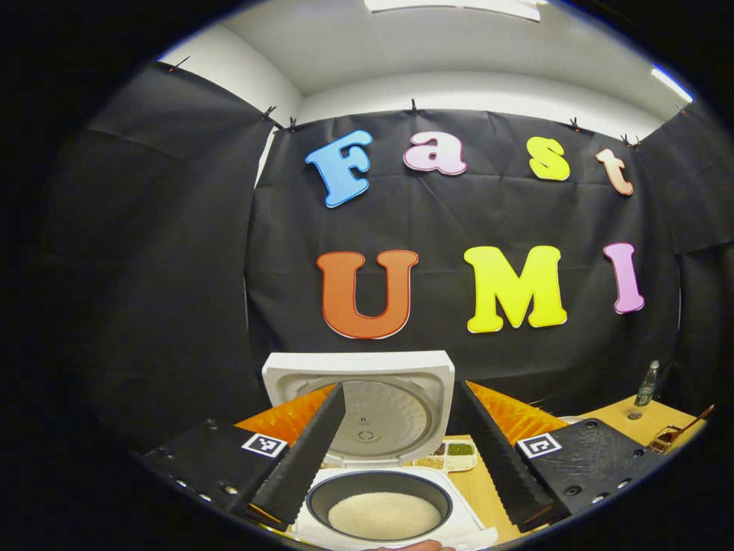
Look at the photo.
The small divided dish or pixel (443, 283), farther from camera? Answer "none" if you can't see it.
Answer:
pixel (443, 283)
What's the difference between how far pixel (454, 102) is and how far pixel (312, 378) is from the camera in centimeters?
Answer:
52.2
What's the z-distance of pixel (528, 223) from the camera in centimeters?
Answer:
66.6
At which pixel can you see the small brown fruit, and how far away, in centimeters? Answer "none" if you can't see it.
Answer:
none
